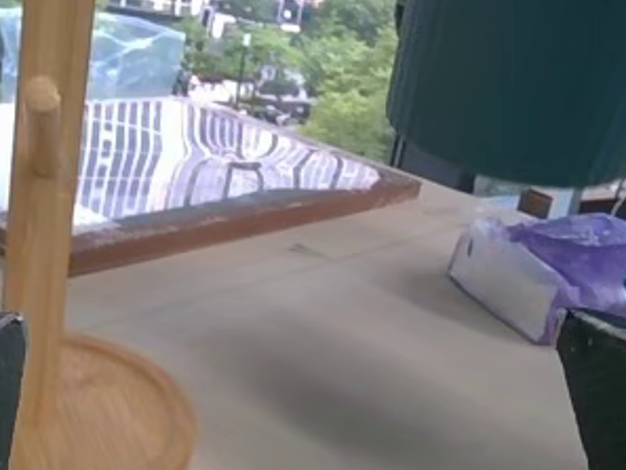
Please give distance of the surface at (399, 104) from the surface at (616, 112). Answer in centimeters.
Roughly 6.8 cm
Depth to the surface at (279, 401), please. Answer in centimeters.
Roughly 36.2 cm
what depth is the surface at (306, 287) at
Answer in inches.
Roughly 19.7 in
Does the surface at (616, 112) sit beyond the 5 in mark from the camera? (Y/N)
Y
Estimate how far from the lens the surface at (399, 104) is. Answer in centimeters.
Roughly 29.0 cm
